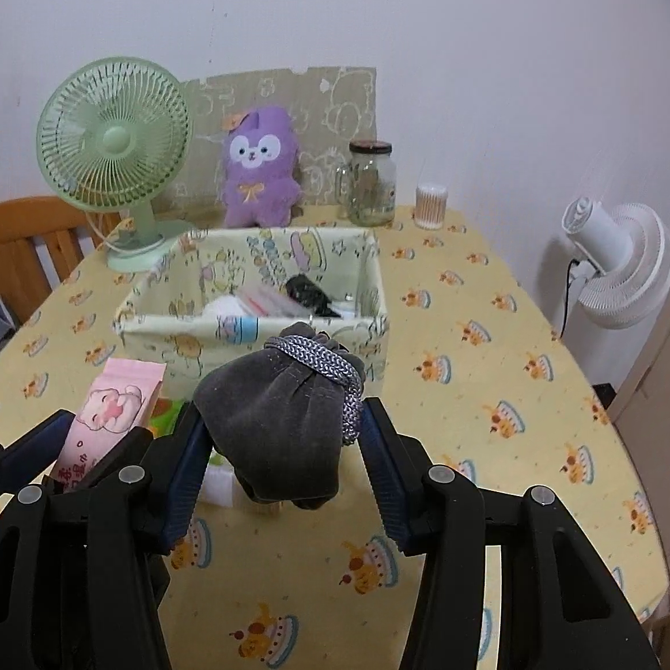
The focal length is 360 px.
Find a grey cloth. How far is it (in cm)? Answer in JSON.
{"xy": [271, 413], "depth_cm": 10.1}
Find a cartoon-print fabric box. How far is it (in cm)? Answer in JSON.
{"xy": [162, 325], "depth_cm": 23.0}
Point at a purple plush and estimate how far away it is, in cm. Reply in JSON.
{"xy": [261, 151], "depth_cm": 55.1}
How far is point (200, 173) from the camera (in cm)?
66.0
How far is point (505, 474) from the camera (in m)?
0.208
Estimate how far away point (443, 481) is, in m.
0.072
